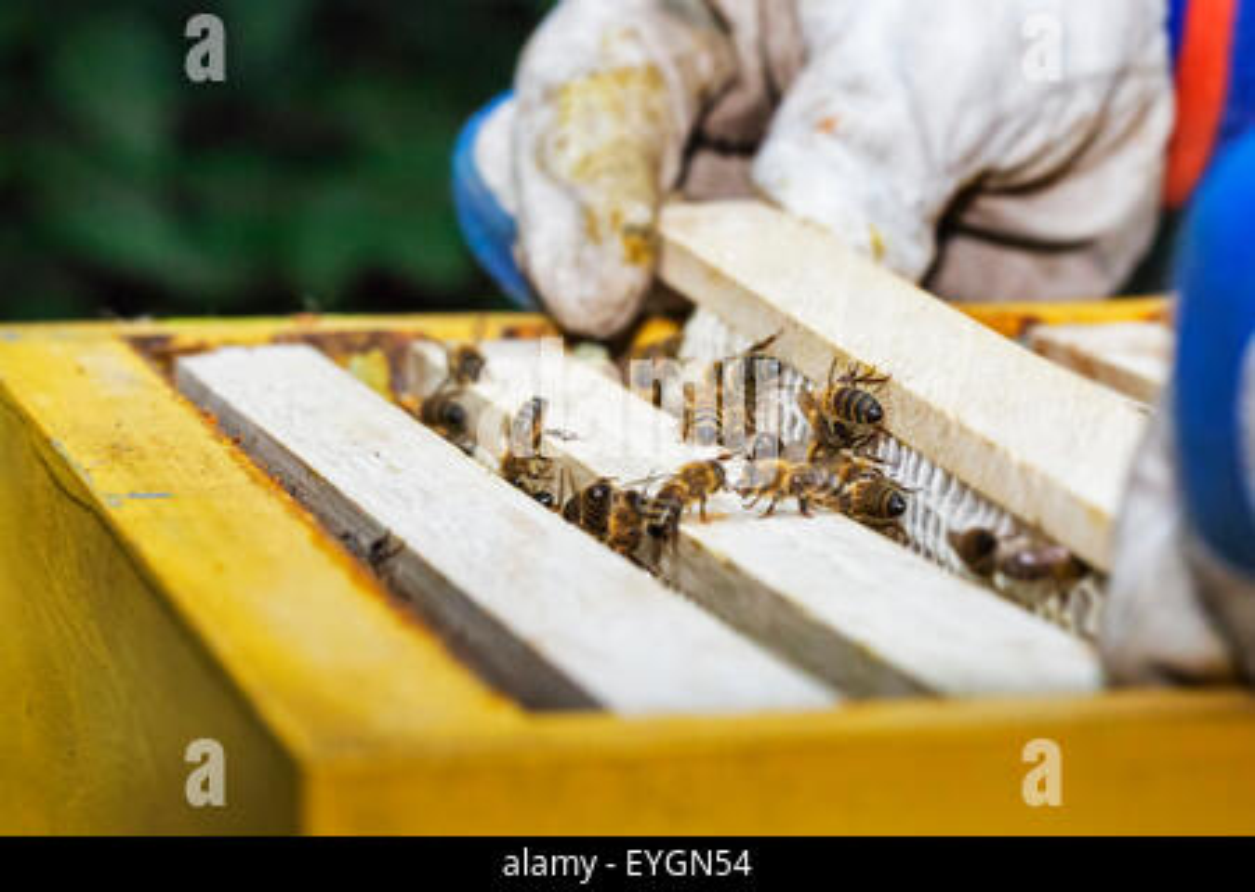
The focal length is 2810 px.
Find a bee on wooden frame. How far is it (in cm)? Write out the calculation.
Location: (531, 455)
Endpoints: (525, 402), (536, 500)
Span in pixels = sqrt((536 - 525)**2 + (500 - 402)**2) = 99 px
Real span ~ 1.5 cm
Depth = focal length * real span / span in pixels = 2810 * 1.5 / 99 = 42.6 cm
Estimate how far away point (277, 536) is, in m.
0.375
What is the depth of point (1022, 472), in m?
0.381
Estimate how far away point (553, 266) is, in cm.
50.3
